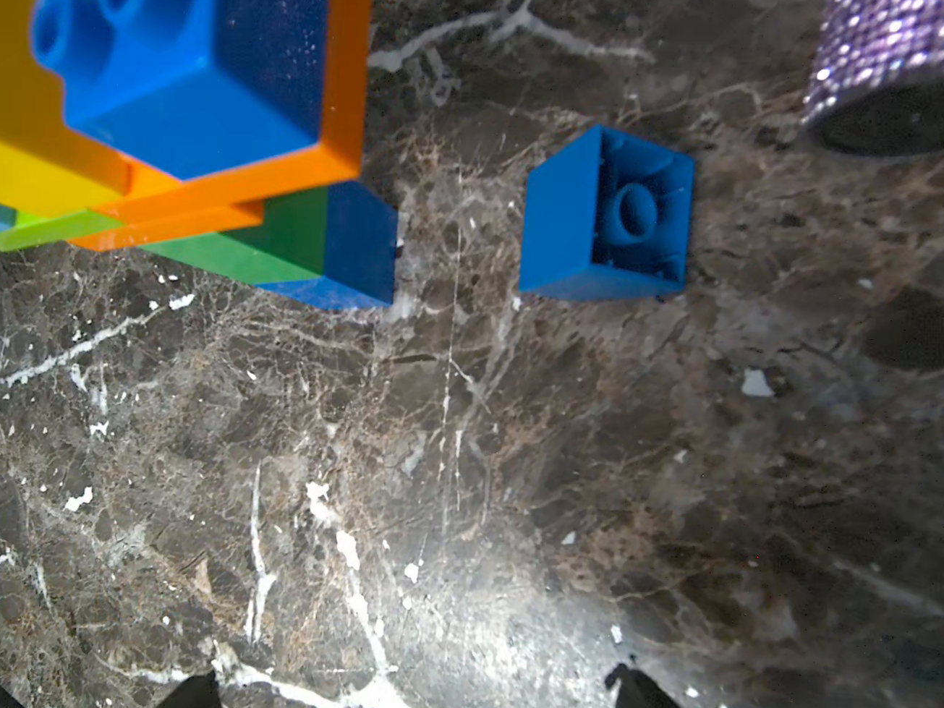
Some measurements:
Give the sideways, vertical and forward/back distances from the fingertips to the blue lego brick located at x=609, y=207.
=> Approximately 0.049m right, 0.078m up and 0.069m forward.
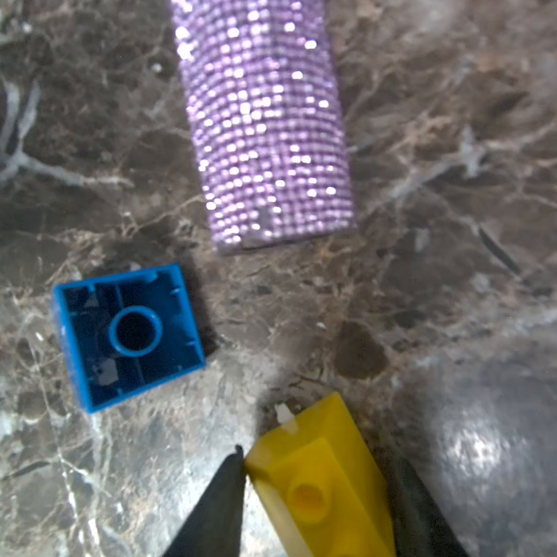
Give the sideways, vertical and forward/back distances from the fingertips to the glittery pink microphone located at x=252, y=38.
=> Approximately 0.013m left, 0.099m up and 0.016m forward.
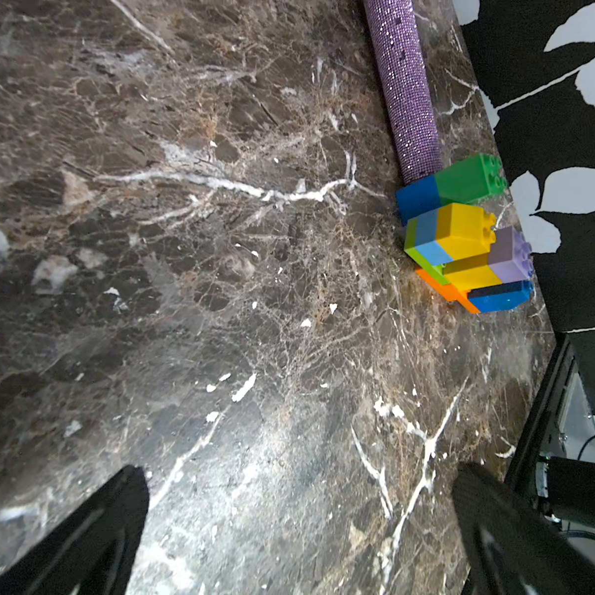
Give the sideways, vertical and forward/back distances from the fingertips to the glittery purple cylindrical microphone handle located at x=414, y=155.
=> Approximately 0.110m right, 0.052m up and 0.263m forward.
